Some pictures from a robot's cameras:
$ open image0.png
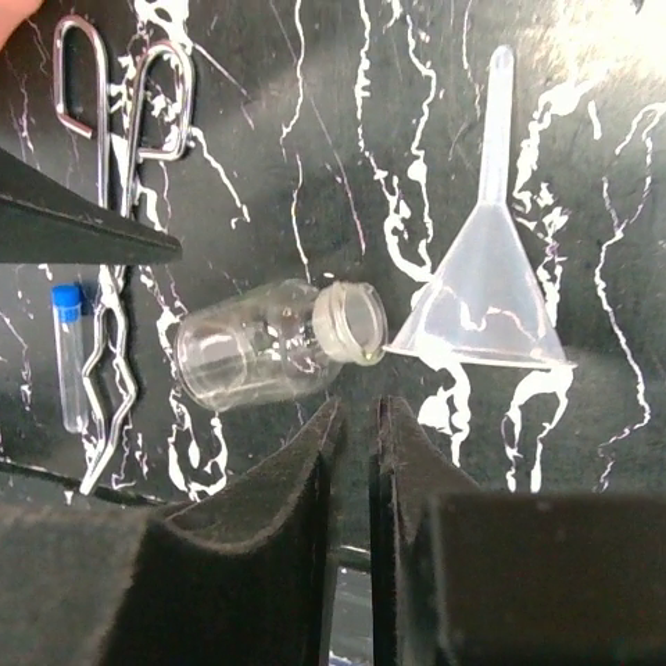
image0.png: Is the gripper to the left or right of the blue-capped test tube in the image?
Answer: right
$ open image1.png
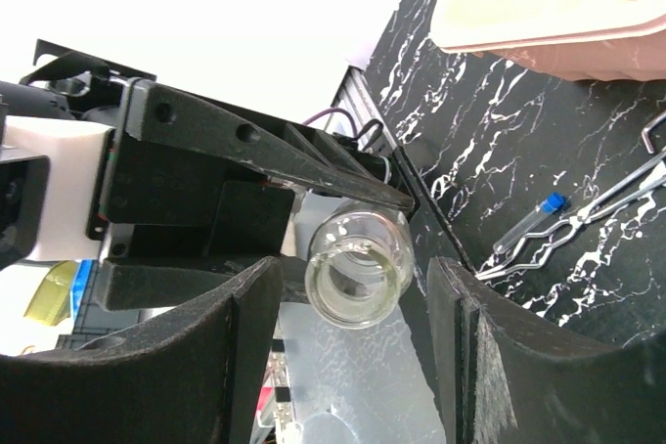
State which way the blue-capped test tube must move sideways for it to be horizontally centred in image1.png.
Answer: left
